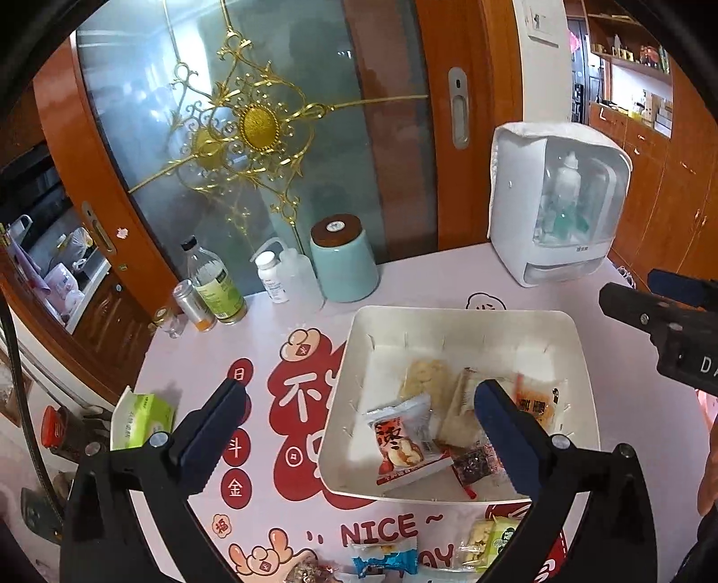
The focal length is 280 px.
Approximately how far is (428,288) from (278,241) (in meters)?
0.311

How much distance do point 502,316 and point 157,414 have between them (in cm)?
56.2

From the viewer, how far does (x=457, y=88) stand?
1.133ft

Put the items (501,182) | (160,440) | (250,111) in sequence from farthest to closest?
(501,182) > (250,111) > (160,440)

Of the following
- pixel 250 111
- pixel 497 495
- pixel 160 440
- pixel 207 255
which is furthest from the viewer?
pixel 207 255

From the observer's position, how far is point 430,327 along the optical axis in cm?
38.1

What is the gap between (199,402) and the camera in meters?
0.411

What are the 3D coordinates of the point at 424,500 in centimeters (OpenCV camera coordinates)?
(8.0, 23.3, 26.0)

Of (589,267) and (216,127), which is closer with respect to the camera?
(216,127)

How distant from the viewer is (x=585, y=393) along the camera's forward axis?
0.235 meters

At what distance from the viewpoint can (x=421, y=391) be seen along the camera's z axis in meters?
0.339

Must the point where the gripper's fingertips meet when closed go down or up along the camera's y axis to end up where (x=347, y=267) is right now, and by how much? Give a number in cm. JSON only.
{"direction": "up", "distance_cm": 9.5}

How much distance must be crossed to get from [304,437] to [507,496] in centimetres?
28.3

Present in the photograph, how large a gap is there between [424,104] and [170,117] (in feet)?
1.490

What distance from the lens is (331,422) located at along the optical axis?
0.924 feet

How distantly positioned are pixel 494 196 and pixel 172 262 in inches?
27.09

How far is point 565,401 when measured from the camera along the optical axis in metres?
0.277

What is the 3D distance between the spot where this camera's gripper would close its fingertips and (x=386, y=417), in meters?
0.213

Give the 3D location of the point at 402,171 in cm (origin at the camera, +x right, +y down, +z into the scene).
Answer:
(8.8, -25.5, 48.3)

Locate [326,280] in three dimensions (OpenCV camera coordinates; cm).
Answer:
(-5.3, -4.1, 48.3)

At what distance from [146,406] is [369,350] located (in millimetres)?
396

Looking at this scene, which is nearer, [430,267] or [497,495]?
[497,495]

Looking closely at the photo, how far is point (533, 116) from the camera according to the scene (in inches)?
14.22

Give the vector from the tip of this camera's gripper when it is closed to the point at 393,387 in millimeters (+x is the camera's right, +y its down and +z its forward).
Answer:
(52, 85, 251)

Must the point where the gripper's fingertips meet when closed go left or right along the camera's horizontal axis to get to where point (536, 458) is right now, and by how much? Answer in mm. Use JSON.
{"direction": "right", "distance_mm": 51}

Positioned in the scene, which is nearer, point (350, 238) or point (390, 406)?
point (390, 406)

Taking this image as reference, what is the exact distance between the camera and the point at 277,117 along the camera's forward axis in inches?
14.35
